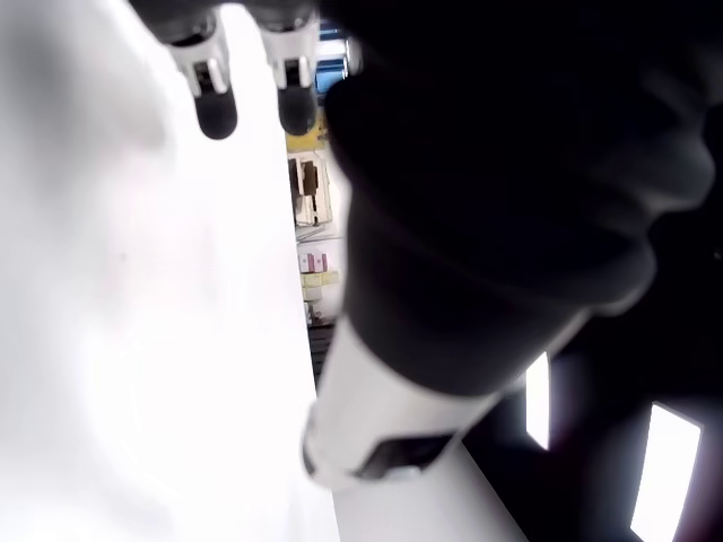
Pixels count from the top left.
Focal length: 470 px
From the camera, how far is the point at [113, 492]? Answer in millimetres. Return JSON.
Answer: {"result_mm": 61}
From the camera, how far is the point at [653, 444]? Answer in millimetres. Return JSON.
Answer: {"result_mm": 1449}
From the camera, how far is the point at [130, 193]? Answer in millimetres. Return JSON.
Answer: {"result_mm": 80}
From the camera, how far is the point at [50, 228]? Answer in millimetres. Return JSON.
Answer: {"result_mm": 53}
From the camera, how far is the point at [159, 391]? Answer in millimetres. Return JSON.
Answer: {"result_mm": 88}
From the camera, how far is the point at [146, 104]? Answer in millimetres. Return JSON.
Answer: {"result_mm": 89}
